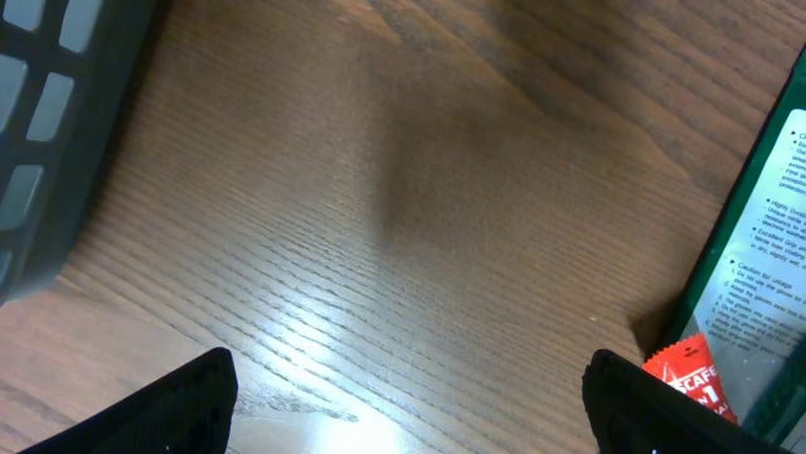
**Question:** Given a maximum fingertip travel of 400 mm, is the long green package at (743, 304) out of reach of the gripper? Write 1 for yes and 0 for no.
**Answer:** 0

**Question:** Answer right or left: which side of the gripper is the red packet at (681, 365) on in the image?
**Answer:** right

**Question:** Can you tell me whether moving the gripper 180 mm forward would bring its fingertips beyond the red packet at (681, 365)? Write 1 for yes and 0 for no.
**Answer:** 1

